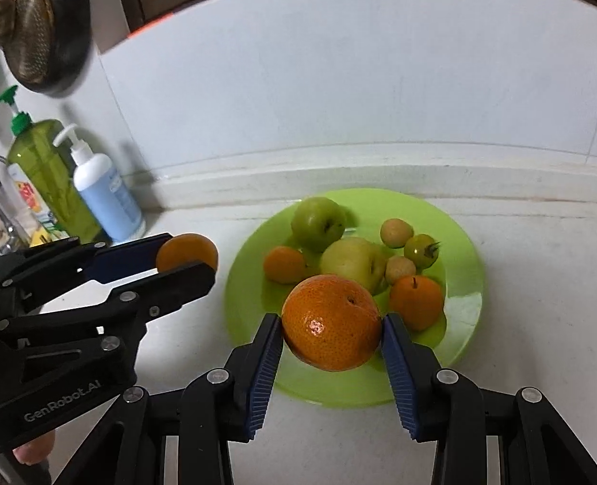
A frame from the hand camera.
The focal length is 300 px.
The segment joining the lime green plate at (463,247) and the yellow-green apple at (351,262) has a length of 4.2in.
From the camera's viewpoint, the closer of the orange at (185,250) and the point at (501,110) is the orange at (185,250).
The 3D distance between the blue-white pump bottle at (104,194) and the green apple at (318,218) comes to 10.9in.
